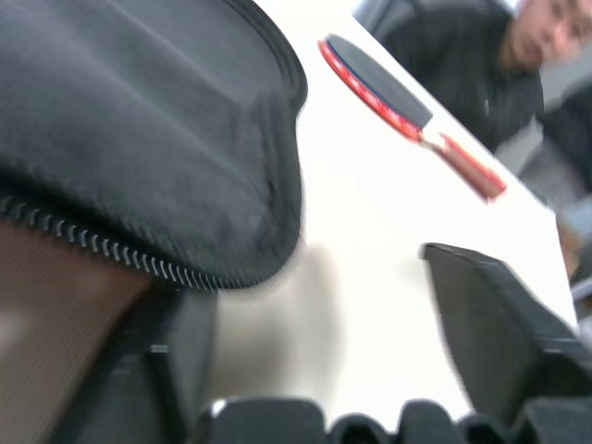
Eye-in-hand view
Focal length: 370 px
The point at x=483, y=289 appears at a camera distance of seven centimetres.
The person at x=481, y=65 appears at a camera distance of eighty-six centimetres.
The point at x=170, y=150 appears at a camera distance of eleven centimetres.
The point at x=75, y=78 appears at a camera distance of ten centimetres.
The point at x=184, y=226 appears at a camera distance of nine centimetres.
